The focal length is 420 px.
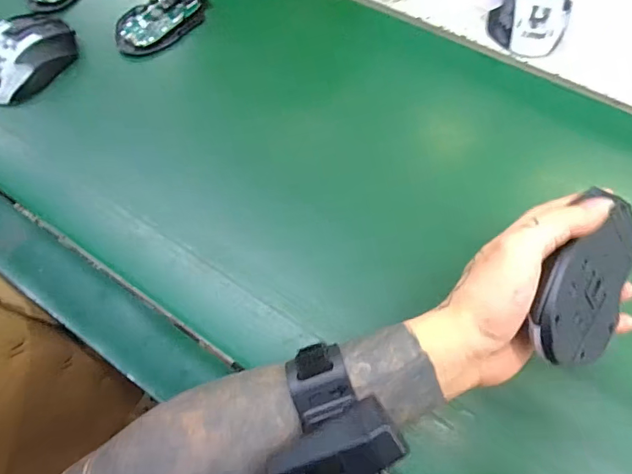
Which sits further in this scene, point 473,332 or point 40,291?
point 40,291

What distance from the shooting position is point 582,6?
0.49 meters

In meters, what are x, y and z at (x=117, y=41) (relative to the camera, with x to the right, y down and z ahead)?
(-0.222, -0.216, 0.460)

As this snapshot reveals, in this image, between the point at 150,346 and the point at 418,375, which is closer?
the point at 418,375

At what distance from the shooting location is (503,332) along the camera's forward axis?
0.791 ft

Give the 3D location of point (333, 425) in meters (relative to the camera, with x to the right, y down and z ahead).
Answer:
(0.008, 0.098, 0.212)

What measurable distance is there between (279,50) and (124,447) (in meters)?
0.45

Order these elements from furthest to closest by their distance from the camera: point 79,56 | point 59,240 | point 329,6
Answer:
point 329,6, point 79,56, point 59,240

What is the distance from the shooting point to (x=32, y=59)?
420mm

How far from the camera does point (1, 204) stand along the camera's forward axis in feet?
1.24

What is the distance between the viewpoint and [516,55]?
44.9 centimetres

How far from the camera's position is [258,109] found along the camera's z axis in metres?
0.51

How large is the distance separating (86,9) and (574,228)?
542 mm

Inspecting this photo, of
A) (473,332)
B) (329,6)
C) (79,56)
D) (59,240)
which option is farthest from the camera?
(329,6)

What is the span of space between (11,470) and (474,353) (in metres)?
0.46

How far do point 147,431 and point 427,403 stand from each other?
0.17 meters

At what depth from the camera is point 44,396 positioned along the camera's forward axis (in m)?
0.38

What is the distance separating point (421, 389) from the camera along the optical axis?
0.25 m

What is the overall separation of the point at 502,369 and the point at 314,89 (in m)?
0.40

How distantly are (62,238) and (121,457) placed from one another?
223 mm

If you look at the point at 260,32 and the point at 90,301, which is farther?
the point at 260,32

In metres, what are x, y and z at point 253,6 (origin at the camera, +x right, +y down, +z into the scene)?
(-0.074, -0.267, 0.493)

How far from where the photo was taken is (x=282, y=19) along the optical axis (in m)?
0.50
